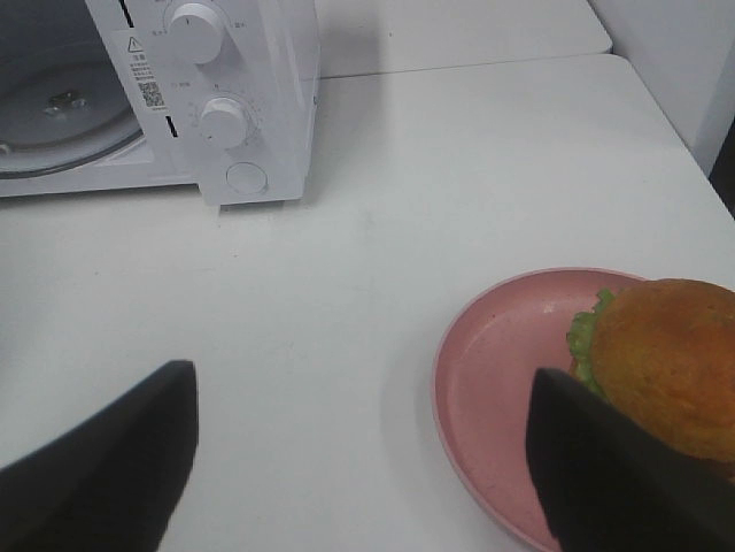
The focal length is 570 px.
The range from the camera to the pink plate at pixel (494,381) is 0.393 m.
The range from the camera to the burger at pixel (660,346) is 0.310 m.
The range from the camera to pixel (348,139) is 0.607 m.
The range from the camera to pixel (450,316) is 0.441 m.
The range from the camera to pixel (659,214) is 0.495 m.
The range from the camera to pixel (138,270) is 0.507 m.
